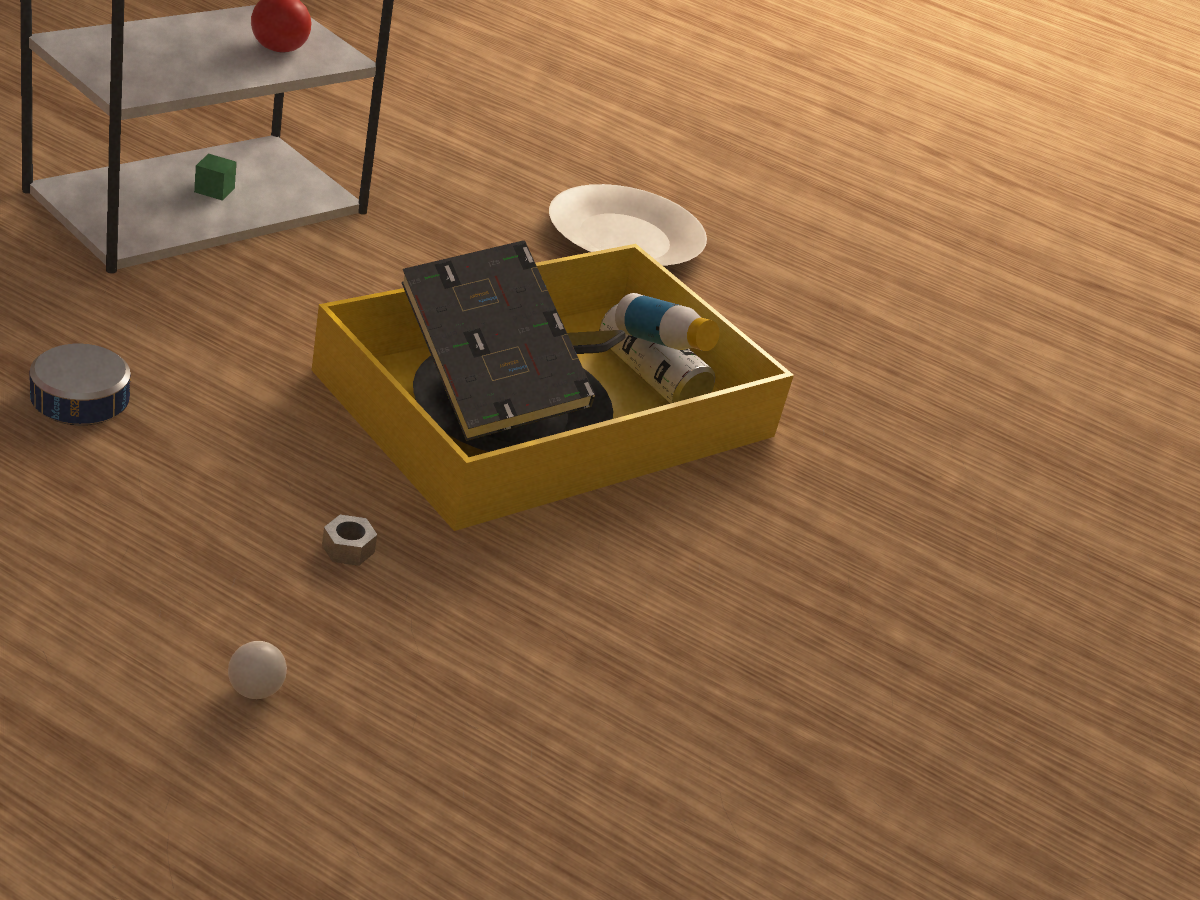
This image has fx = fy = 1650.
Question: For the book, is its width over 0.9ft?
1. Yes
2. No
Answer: 2

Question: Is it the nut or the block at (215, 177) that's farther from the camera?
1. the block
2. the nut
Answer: 1

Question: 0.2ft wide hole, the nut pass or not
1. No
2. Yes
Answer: 2

